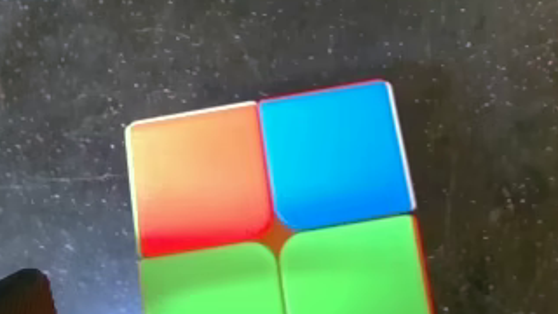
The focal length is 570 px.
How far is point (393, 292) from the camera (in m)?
0.097
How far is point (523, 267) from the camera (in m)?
0.143
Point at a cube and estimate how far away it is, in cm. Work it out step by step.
Location: (339, 177)
Endpoints: (267, 168), (402, 144)
Size in the image = √((402 - 267)² + (168 - 144)²) = 137 px
True size ≈ 2.5 cm
Distance from the camera = focal length × true size / size in the image = 570 × 2.5 / 137 = 10.4 cm
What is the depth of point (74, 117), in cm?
15.7
